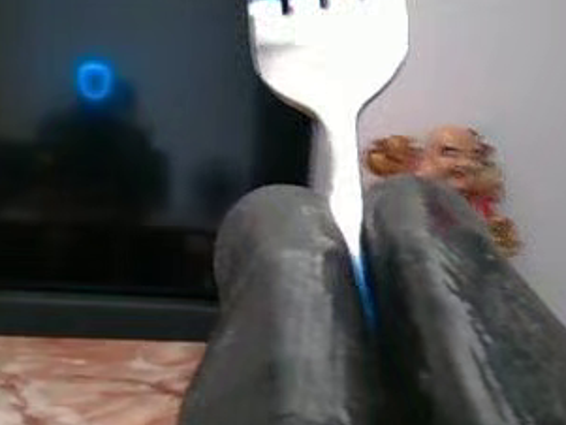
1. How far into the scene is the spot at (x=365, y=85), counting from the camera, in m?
0.113 metres
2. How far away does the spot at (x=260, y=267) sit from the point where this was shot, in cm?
7.5 centimetres
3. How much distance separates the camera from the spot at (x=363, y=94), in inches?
4.5 inches
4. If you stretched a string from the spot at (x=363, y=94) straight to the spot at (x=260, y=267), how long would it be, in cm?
4.6 centimetres
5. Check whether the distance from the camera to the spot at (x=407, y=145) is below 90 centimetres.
no
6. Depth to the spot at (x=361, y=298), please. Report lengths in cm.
8.1 centimetres
